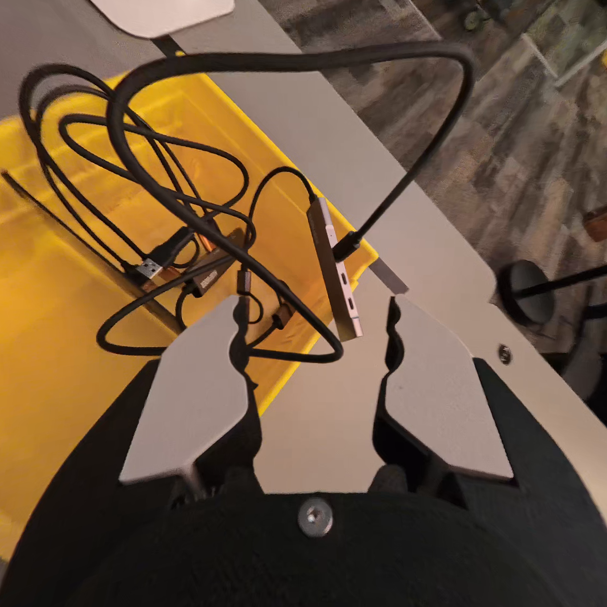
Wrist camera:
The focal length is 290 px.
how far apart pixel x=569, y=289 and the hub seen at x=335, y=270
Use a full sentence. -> The Euclidean distance from pixel x=569, y=289 to the hub seen at x=335, y=270 measures 2.364 metres.
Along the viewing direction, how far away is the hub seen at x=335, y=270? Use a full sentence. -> Relative to the camera, the hub seen at x=335, y=270 sits at a depth of 0.203 metres.
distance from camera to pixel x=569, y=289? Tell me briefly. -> From the lens, pixel x=569, y=289 is about 1.823 metres away.
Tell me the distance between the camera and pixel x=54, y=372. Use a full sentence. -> The distance from the camera to pixel x=54, y=372 comes out to 0.232 metres.
